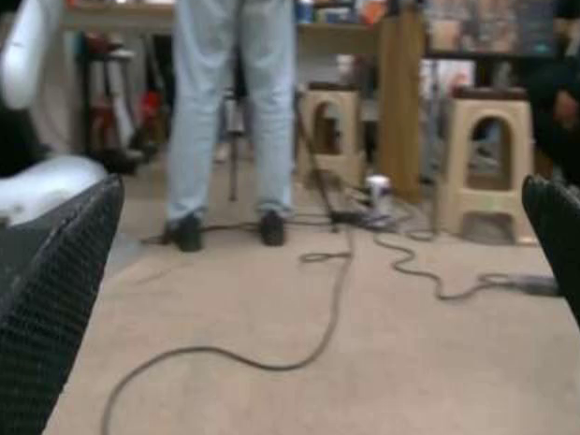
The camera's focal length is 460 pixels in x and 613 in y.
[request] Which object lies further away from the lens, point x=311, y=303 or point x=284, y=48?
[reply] point x=284, y=48
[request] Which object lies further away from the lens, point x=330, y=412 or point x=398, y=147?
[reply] point x=398, y=147
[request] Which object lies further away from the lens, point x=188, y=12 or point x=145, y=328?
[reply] point x=188, y=12
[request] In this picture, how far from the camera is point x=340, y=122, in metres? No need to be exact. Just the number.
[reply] 2.2
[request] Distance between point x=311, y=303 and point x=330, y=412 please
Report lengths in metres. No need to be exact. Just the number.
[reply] 0.4
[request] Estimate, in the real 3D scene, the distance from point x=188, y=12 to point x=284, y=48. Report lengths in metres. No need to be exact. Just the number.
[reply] 0.3
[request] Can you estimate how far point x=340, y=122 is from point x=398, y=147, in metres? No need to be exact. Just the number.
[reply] 0.3
